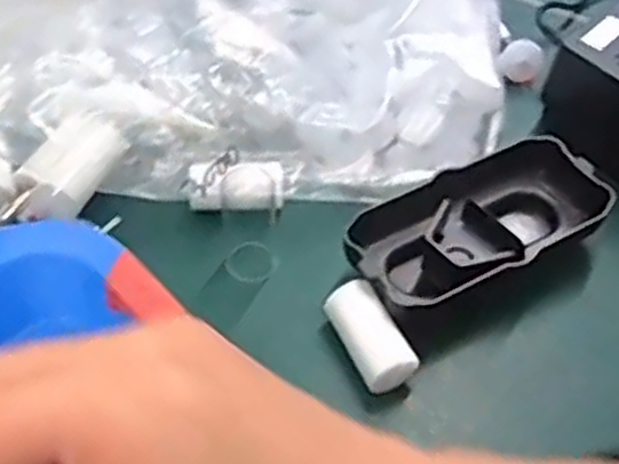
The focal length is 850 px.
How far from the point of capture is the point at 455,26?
1.449 feet

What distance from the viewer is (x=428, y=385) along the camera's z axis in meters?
0.33

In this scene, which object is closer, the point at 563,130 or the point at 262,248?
the point at 262,248

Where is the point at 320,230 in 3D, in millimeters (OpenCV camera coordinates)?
(5, -1, 366)

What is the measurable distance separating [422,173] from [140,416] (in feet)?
0.82

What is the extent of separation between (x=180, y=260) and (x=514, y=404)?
0.15 meters

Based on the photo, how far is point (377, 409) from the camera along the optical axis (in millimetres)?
324

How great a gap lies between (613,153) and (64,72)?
0.25 metres

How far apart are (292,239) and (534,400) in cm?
11.9

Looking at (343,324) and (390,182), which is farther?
(390,182)

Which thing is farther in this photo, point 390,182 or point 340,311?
point 390,182

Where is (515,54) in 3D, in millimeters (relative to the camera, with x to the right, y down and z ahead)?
(105, -91, 435)

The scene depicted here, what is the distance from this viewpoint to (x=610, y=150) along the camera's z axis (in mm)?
401

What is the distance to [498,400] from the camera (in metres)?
0.33

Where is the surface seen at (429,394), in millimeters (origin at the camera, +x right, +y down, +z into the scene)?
(46, 63, 330)

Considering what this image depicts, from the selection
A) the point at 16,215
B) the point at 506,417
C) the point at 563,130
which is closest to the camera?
the point at 506,417

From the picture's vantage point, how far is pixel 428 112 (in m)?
0.40

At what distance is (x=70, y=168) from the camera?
0.35m

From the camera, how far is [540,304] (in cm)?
36.0

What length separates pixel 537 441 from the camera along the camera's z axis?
12.84 inches

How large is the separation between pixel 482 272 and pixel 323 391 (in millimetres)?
78

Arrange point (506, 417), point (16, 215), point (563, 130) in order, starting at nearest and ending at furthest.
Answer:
1. point (506, 417)
2. point (16, 215)
3. point (563, 130)

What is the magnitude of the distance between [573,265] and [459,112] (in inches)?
3.58
